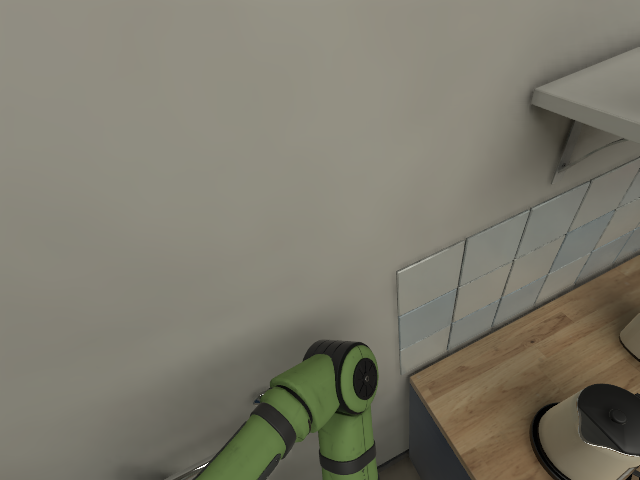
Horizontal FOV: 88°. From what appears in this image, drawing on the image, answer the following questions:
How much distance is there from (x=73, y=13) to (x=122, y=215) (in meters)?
0.175

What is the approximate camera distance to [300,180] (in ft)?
1.315

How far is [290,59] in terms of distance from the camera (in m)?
0.314

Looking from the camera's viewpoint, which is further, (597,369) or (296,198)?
(597,369)

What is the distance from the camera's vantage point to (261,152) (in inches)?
14.15

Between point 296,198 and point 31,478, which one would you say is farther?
point 31,478

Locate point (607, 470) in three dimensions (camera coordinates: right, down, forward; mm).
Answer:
(525, 421, 604)

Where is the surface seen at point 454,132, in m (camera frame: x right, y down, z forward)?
(0.183, -0.146, 0.450)

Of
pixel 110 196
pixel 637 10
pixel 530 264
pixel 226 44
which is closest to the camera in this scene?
pixel 226 44

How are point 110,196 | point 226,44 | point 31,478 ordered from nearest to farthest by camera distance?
1. point 226,44
2. point 110,196
3. point 31,478

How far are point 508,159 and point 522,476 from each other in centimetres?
68.9

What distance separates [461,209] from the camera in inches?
22.11

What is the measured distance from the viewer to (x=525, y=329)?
94.6 centimetres

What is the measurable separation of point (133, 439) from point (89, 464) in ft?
0.283

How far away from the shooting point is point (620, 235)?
899mm

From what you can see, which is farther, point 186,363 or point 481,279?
point 481,279

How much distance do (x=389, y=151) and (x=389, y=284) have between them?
276mm

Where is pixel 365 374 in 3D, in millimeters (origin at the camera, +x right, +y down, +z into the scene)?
(59, 174, 428)

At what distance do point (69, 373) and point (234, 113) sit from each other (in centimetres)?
41.3

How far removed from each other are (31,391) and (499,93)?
0.736 meters

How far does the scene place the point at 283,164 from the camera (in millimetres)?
379

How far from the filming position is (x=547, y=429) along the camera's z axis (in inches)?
27.88

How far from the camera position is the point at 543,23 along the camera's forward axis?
39.9 cm
